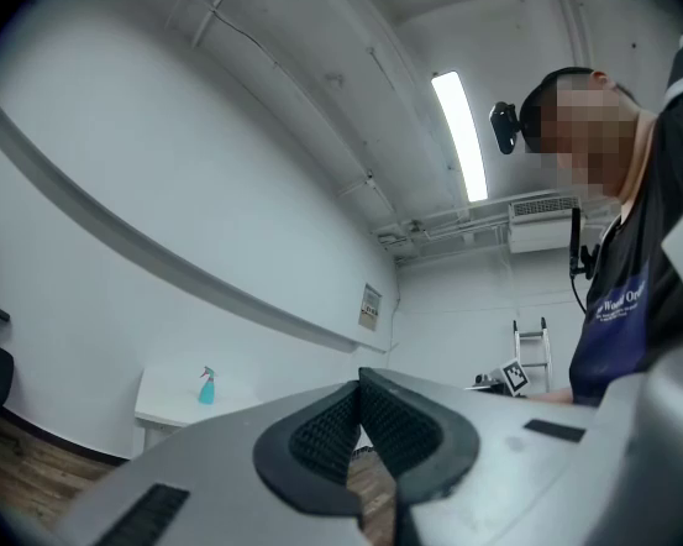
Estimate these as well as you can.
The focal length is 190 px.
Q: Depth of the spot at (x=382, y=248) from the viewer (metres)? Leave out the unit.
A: 2.844
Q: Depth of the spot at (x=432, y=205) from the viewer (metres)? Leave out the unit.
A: 2.298
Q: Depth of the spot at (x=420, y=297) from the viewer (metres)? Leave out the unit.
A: 2.726
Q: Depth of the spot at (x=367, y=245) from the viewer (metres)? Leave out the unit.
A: 2.534
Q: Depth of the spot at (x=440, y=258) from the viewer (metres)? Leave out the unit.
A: 2.837
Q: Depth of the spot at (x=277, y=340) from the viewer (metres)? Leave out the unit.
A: 1.498
